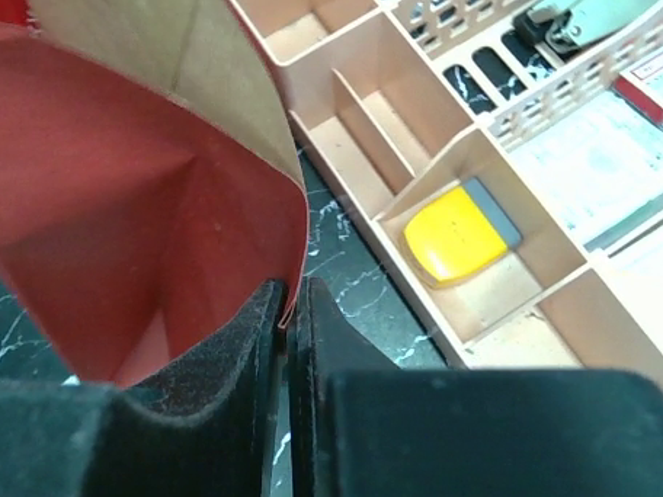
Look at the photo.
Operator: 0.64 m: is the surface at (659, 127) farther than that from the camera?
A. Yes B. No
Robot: B
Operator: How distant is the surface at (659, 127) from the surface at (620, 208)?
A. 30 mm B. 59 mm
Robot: B
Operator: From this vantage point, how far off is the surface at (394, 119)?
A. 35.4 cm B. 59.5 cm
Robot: A
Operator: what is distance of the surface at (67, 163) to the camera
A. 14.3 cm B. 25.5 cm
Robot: A
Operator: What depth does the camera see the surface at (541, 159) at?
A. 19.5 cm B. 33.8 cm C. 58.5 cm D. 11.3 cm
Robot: B
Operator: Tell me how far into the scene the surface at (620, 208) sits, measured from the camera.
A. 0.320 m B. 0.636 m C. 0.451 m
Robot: A
